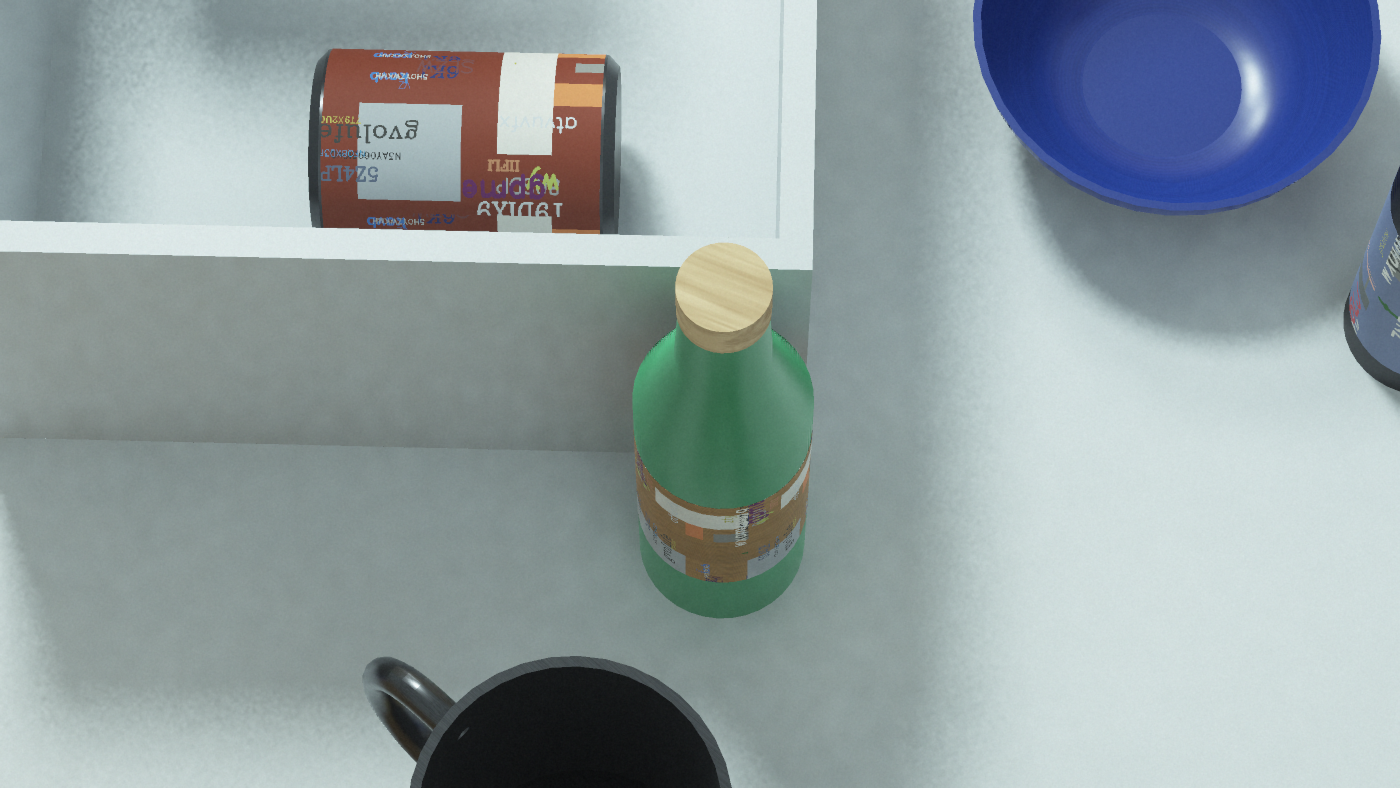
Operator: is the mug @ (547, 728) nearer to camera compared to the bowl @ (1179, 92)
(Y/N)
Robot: Y
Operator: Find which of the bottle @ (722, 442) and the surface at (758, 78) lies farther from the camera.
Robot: the surface at (758, 78)
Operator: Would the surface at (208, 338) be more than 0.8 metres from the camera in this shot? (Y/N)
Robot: Y
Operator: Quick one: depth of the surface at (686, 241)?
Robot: 1.23 metres
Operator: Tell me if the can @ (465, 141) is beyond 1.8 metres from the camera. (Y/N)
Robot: N
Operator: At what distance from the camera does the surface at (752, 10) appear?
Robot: 1.45 metres
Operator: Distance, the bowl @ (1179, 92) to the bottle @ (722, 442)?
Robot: 0.31 metres
